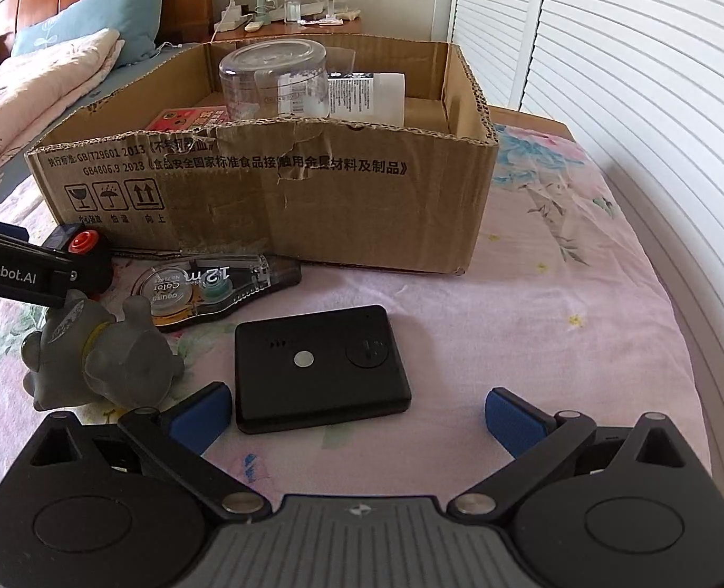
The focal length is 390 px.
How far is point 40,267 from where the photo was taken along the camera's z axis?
119mm

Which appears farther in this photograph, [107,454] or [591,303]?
[591,303]

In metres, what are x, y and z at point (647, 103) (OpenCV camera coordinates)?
(0.321, -0.215, 0.317)

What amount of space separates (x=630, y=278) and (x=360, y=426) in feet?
0.59

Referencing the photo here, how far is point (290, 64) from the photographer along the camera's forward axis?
132mm

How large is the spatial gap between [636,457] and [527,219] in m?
0.20

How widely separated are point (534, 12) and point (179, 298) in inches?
28.81

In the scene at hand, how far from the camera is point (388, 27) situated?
1200 millimetres

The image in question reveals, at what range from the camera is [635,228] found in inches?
14.72

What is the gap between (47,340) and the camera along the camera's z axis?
116 millimetres

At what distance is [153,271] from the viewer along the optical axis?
0.592 ft

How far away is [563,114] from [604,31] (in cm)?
16.5

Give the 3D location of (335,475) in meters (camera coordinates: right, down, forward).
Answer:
(-0.009, 0.064, 0.129)

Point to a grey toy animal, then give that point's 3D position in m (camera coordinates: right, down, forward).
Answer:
[105,353], at (-0.092, 0.021, 0.118)

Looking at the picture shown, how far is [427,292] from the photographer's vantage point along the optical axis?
0.19 metres

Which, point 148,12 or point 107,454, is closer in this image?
point 107,454

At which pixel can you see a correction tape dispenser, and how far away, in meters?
(204, 290), 0.175 meters

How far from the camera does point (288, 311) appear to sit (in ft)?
0.59

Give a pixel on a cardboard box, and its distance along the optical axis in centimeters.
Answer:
(279, 190), 16.3 centimeters

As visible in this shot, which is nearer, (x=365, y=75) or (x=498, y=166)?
(x=365, y=75)
